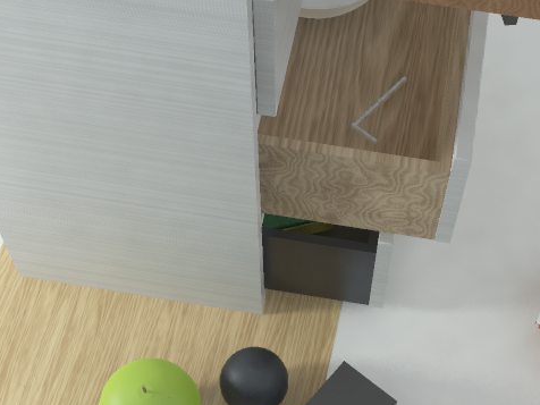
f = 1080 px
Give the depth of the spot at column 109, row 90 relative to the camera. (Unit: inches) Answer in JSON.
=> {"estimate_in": 27.8}
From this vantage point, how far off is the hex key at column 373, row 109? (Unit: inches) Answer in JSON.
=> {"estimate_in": 34.8}
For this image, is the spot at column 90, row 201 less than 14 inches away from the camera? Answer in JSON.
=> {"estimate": false}
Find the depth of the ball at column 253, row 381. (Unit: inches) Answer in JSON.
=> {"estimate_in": 34.0}
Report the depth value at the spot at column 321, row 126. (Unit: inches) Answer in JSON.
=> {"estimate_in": 34.7}
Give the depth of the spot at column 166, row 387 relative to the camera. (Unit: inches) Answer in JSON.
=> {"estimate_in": 33.2}
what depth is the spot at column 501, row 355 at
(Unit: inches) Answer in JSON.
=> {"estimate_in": 36.6}
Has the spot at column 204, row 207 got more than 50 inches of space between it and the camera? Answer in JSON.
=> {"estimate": false}
